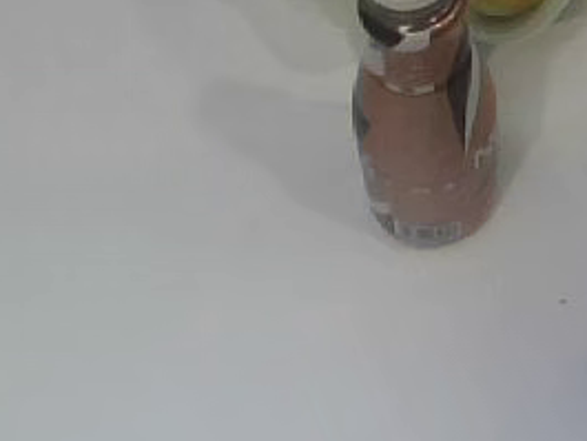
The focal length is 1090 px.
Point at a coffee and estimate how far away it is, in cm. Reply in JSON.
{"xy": [424, 85], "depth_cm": 38.9}
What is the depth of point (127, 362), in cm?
49.9
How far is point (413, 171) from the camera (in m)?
0.430
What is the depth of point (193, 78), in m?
0.547
